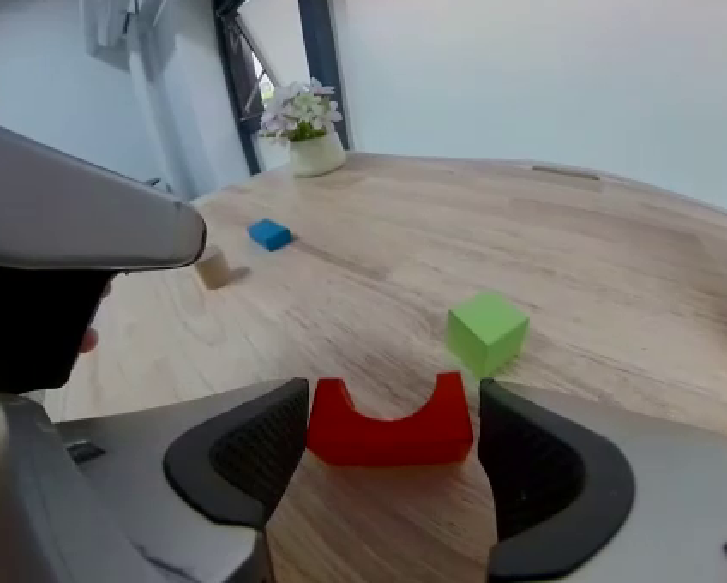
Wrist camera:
(1) Tell me the distance from the viewpoint to the blue block seen at (268, 234). (in cm) No need to be exact. Format: JSON
Solution: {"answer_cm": 27}
(2) the red arch block seen at (390, 427) or the brown cylinder seen at (211, 268) nearer to camera
Format: JSON
Solution: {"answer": "red arch block"}
(3) For this image, is the camera closer to the point at (602, 264) or not, when compared with the green cube seen at (487, 328)? Format: JSON
Solution: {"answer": false}
(4) Guess how far the point at (251, 163) is from the lens. (in cm) No need to be exact. Format: JSON
Solution: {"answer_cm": 157}
(5) Which of the point at (244, 52) or the point at (302, 302) is the shorter distance from the camera? Format: JSON
Solution: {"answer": "point at (302, 302)"}
(6) Please determine whether the point at (537, 393) is closer to the camera than the point at (323, 48). Format: JSON
Solution: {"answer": true}
(7) Tell me the distance between the camera and the point at (439, 216). (in cm) No need to be exact. Format: JSON
Solution: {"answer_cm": 27}
